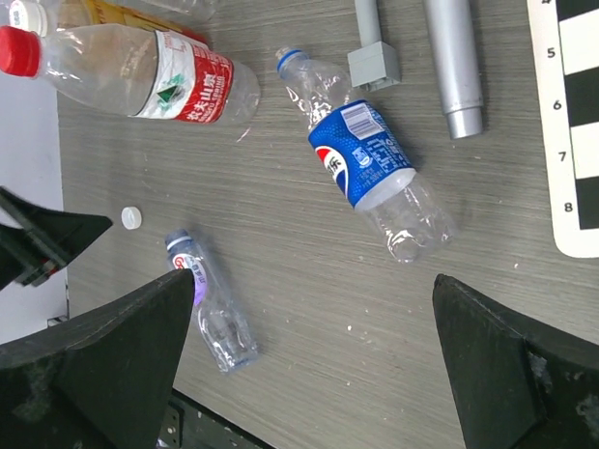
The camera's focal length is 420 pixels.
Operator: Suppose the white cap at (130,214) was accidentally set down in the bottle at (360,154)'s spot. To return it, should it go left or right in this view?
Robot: Left
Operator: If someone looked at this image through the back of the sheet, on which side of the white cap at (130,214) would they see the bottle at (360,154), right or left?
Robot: Left
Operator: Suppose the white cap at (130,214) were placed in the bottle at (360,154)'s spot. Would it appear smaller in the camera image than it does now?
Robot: No
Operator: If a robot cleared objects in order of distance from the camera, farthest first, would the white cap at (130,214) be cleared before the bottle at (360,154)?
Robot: Yes
